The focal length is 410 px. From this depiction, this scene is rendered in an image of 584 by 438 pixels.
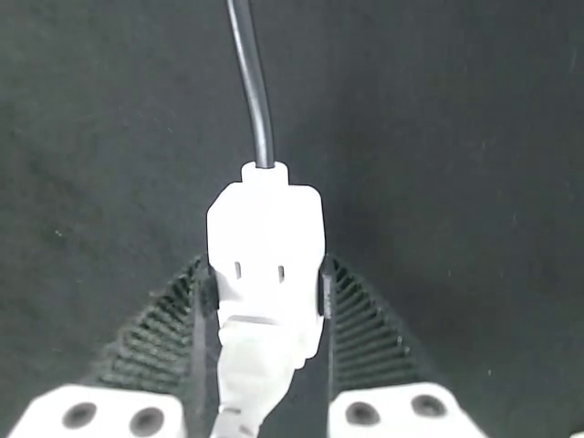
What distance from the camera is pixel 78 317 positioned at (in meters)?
0.16

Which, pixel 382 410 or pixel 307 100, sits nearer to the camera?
pixel 382 410

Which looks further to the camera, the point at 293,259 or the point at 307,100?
the point at 307,100

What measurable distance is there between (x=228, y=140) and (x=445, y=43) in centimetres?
8.5

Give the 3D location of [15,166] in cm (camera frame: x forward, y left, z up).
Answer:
(14.2, 9.3, 1.6)

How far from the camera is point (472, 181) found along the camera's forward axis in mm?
160

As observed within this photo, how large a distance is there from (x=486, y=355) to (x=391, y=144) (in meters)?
0.10

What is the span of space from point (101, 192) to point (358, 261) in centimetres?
9.9

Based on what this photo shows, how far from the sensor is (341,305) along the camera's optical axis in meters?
0.10

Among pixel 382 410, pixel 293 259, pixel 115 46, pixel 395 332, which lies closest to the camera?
pixel 382 410

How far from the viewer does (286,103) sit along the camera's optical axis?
149mm

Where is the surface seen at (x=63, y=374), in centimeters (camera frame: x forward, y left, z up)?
(16.1, 8.7, -6.3)

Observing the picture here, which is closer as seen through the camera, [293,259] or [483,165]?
[293,259]

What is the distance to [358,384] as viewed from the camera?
3.22 inches

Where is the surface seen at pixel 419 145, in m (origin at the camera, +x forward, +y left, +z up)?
(0.156, -0.050, 0.025)

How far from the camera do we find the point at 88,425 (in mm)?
71

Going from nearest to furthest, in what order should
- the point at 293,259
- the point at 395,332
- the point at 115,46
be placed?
the point at 395,332
the point at 293,259
the point at 115,46

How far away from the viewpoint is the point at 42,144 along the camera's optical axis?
0.467 feet

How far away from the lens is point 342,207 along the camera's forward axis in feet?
0.52

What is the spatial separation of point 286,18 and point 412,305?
0.392 ft

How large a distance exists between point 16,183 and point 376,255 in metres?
0.13

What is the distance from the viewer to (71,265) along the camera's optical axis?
0.15 m

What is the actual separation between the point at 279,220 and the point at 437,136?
0.08 meters
